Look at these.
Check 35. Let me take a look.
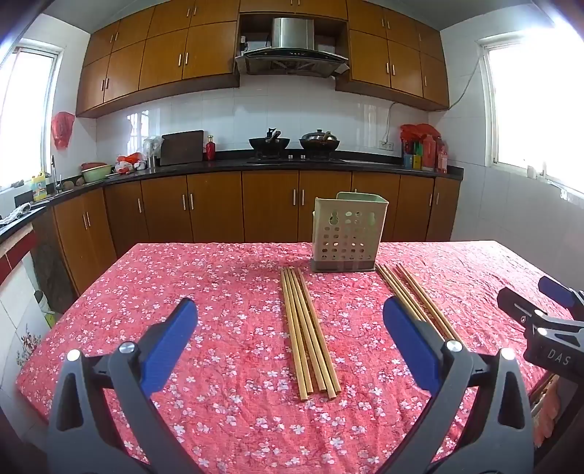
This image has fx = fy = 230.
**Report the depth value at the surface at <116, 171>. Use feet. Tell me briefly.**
5.1 feet, roughly.

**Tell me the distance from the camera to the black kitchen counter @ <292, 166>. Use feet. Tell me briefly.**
Around 4.6 feet.

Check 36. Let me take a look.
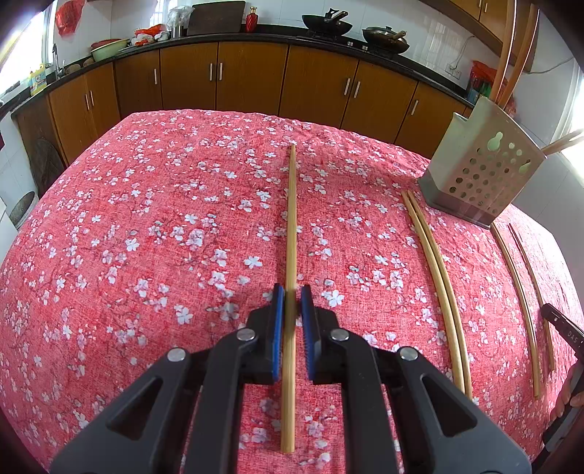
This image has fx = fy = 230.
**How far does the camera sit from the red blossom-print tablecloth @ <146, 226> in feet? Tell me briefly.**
Maybe 0.5 feet.

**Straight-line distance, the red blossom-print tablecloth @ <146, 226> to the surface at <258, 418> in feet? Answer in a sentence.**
I get 0.5 feet.

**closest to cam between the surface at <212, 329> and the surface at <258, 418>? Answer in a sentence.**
The closer one is the surface at <258, 418>.

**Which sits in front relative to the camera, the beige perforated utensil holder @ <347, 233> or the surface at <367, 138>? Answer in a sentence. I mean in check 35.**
It looks like the beige perforated utensil holder @ <347, 233> is nearer.

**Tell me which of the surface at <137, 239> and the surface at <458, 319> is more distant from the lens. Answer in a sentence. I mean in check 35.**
I think the surface at <137, 239>.

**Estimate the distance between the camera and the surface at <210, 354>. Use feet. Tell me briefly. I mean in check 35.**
0.8 feet, roughly.

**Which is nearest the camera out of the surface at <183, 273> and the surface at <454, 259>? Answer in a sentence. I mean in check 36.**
The surface at <183, 273> is in front.

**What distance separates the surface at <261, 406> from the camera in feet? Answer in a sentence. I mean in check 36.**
The camera is 0.3 feet from the surface at <261, 406>.

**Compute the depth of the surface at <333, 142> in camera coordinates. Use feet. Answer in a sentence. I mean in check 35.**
That's 5.2 feet.

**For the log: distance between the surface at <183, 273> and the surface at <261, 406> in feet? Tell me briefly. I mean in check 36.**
Roughly 0.3 feet.

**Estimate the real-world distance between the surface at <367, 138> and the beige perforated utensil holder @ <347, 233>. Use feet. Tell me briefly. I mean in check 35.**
About 6.3 feet apart.

